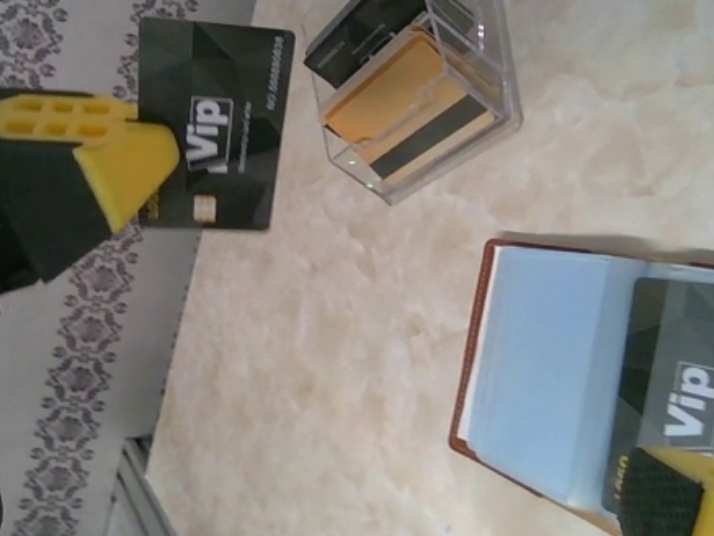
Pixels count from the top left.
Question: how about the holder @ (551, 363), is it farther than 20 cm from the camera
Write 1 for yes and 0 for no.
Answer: 1

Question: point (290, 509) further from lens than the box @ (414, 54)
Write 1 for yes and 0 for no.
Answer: 1

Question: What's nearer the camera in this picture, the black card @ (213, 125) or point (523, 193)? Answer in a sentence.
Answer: In this photo, of the black card @ (213, 125) and point (523, 193), the one closer to the camera is the black card @ (213, 125).

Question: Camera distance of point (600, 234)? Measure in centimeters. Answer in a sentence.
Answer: Point (600, 234) is at a depth of 27.5 cm.

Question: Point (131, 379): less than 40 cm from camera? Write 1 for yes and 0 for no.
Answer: 0

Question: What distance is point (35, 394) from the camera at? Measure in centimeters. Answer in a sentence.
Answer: From where the picture was taken, point (35, 394) is about 68.9 cm away.

